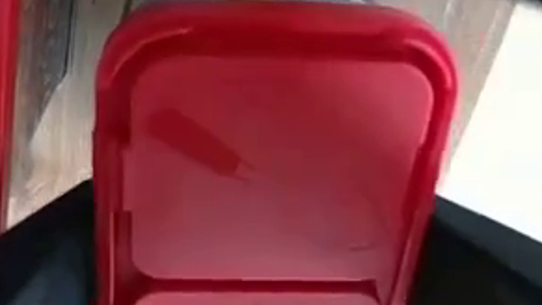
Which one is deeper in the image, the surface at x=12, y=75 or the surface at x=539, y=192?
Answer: the surface at x=539, y=192
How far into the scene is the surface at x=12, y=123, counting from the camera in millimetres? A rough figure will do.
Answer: roughly 79 millimetres
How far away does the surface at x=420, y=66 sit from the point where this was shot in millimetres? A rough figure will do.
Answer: roughly 76 millimetres
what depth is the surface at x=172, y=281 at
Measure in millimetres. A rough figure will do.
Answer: roughly 85 millimetres
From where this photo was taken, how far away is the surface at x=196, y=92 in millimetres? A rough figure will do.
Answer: roughly 72 millimetres
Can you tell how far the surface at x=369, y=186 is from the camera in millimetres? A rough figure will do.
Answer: roughly 83 millimetres
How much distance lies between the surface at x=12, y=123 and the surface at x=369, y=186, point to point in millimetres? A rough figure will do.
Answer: roughly 49 millimetres
